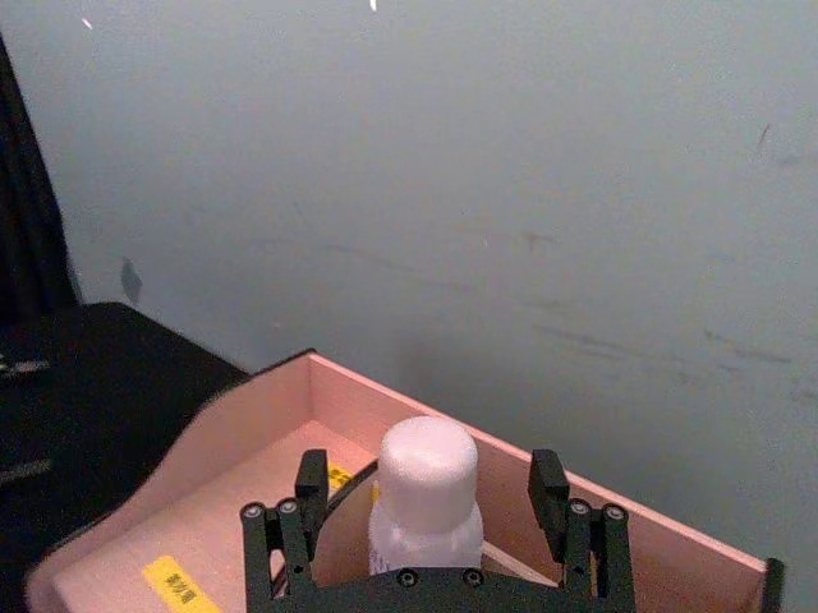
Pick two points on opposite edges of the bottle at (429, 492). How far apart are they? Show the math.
Physical size ≈ 3.4 cm
Endpoints: (378, 497), (474, 489)
Size in the image = √((474 - 378)² + (497 - 489)²) = 96 px
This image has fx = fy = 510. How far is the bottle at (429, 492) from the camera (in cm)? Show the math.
Distance = focal length × physical size / size in the image = 510 × 3.4 / 96 = 18.1 cm
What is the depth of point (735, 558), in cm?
19.9
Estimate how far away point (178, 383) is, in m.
0.566
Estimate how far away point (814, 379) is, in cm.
24.7
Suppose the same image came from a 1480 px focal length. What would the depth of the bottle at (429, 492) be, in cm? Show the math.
Distance = focal length × physical size / size in the image = 1480 × 3.4 / 96 = 52.4 cm
